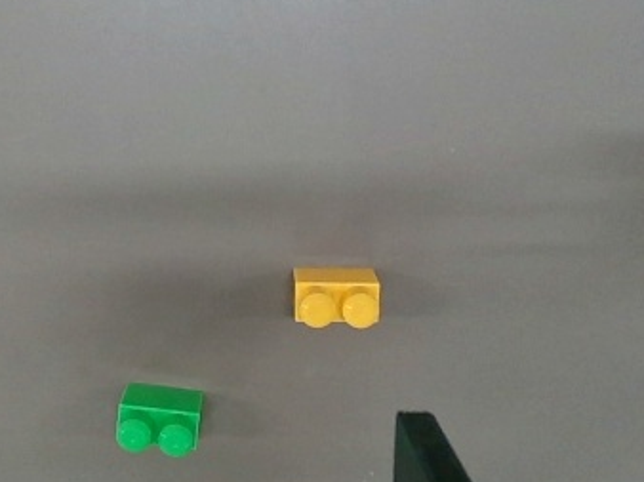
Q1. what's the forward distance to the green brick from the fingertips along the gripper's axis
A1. 38.5 centimeters.

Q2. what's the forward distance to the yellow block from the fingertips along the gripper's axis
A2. 37.6 centimeters.

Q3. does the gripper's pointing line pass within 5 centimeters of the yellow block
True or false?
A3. False.

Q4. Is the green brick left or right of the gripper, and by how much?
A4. 4.2 centimeters to the left.

